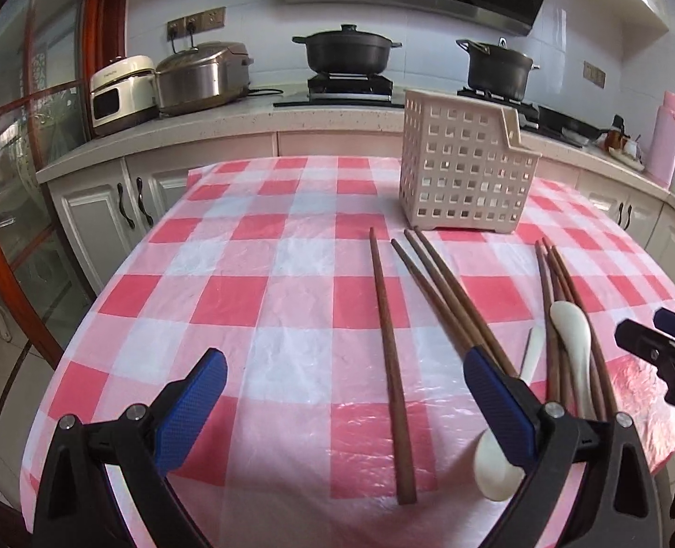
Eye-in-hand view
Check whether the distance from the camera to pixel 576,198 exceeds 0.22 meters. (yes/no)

yes

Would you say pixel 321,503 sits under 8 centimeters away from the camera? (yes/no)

no

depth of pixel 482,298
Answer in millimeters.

221 millimeters

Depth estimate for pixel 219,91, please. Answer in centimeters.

62.2 centimeters

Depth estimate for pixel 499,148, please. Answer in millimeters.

238 millimeters

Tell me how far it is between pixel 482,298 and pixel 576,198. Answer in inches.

18.9 inches

